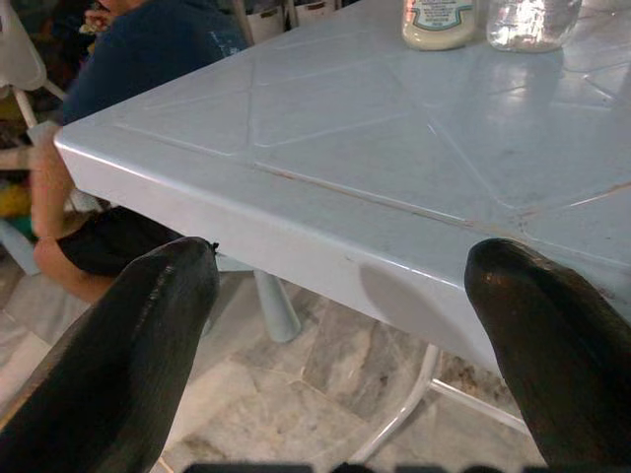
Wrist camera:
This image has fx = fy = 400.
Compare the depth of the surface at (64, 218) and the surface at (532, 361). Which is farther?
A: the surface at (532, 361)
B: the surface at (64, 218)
B

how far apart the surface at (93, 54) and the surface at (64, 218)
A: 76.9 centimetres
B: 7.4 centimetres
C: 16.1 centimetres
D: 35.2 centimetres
D

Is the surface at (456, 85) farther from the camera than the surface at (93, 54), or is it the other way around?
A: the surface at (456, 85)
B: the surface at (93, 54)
B

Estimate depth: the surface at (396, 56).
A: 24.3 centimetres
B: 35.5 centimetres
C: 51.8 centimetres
B

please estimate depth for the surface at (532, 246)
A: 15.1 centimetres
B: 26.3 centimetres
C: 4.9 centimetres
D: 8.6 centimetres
A

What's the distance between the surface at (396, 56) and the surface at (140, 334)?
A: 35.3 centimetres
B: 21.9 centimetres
A

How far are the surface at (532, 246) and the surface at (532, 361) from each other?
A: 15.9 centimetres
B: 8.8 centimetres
B

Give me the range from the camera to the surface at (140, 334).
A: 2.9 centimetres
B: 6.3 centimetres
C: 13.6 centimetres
B

